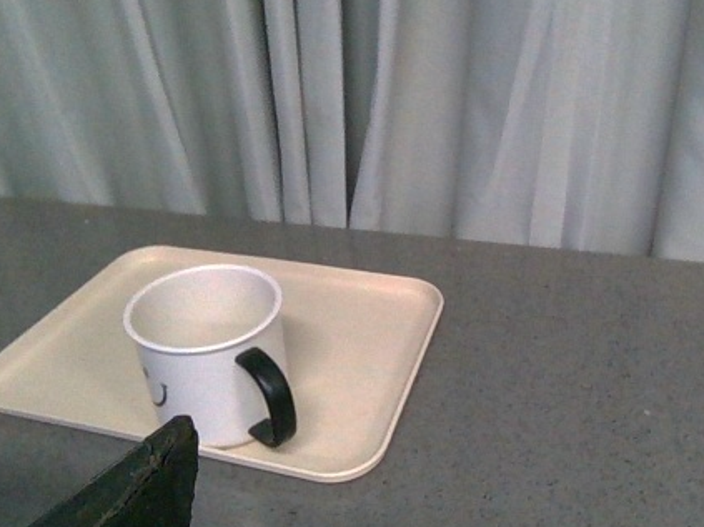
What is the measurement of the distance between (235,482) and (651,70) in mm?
444

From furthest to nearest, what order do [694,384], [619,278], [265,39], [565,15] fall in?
1. [265,39]
2. [619,278]
3. [565,15]
4. [694,384]

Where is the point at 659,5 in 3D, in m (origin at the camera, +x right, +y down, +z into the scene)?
(0.237, -0.200, 0.496)

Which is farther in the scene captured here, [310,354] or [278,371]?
[310,354]

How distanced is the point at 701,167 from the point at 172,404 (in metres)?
0.443

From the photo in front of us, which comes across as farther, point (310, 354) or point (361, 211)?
point (361, 211)

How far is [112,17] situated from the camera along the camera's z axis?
64.8 cm

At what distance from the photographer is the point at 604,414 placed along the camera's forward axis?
1.384 ft

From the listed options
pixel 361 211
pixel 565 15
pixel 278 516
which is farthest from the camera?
pixel 361 211

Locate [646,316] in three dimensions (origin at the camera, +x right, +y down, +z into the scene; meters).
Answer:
(0.239, 0.043, 0.516)

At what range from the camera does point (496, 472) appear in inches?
15.21

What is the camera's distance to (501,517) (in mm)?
359

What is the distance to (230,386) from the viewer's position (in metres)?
0.403

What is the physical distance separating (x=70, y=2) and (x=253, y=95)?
0.201m

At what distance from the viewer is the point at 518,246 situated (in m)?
0.632

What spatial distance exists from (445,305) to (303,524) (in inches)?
9.38

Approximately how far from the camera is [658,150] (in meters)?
0.552

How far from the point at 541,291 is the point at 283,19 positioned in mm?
321

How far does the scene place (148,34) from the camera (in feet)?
2.070

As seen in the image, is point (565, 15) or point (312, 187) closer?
point (565, 15)

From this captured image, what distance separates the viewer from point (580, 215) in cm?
59.2

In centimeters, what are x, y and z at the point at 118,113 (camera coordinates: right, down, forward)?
(-23.8, -15.4, 71.3)

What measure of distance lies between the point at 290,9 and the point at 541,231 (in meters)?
0.296
